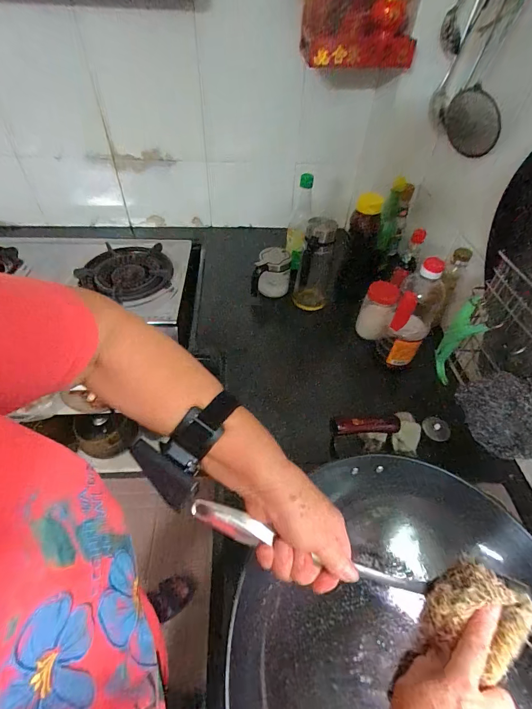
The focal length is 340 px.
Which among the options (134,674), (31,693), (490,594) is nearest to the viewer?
(31,693)

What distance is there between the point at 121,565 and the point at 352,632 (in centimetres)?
35.2

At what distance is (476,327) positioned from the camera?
19.47 inches

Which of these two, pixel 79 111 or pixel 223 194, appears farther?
pixel 223 194

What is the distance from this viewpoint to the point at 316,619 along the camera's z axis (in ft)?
1.453

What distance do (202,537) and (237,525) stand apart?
0.936 metres

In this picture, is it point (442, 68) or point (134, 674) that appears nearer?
point (134, 674)

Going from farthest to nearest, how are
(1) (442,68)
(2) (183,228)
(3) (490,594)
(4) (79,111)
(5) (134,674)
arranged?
(2) (183,228) → (4) (79,111) → (1) (442,68) → (3) (490,594) → (5) (134,674)

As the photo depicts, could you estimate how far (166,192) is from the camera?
41.22 inches

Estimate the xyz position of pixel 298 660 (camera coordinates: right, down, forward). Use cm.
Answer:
(3.9, 36.7, 40.8)

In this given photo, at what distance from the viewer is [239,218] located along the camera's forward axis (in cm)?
122.4

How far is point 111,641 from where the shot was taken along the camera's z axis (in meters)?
0.243

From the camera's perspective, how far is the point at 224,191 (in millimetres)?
1091

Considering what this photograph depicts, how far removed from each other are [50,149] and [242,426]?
1.029 metres

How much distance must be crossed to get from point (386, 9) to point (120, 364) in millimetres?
778

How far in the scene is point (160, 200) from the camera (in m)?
1.080

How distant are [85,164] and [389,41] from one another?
79.6 centimetres

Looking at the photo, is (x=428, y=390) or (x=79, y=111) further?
(x=79, y=111)

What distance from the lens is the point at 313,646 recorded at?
425 mm

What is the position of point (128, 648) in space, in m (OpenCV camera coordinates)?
(-0.102, 0.218, 0.251)

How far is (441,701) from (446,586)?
0.095m

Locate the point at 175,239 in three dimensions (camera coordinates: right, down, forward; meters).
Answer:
(-0.267, -0.339, 0.998)

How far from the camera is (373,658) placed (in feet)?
1.449
